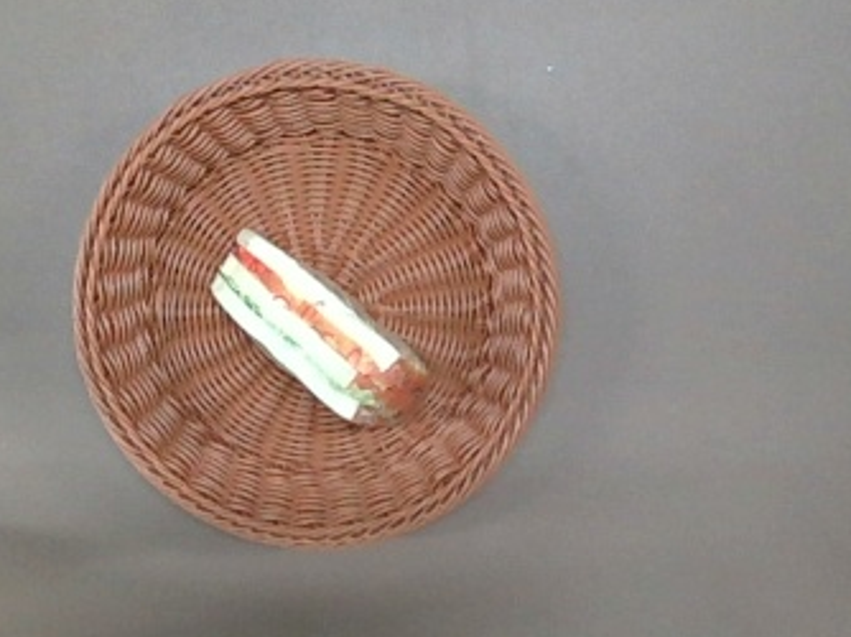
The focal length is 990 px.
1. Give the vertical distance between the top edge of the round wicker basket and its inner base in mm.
43 mm.
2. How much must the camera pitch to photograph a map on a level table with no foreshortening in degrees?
5°.
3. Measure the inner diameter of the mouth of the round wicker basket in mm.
272 mm.
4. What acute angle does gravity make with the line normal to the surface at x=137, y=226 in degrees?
57°.
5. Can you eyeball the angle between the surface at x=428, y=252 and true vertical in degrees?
89°.
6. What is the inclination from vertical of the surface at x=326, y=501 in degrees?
38°.
